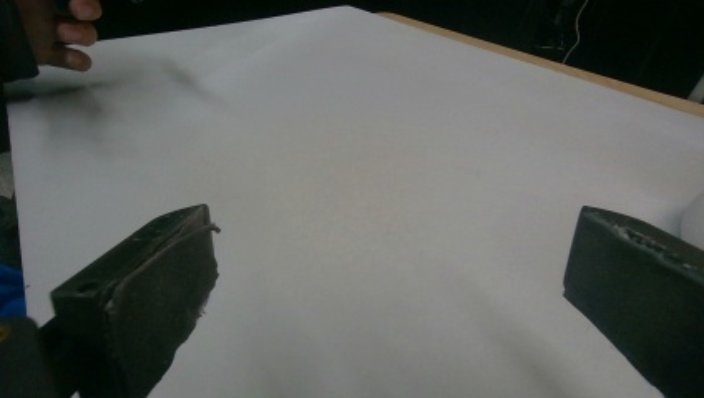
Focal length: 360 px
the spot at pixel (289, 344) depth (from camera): 16 centimetres
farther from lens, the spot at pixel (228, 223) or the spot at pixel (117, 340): The spot at pixel (228, 223)
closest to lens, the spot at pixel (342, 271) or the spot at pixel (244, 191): The spot at pixel (342, 271)
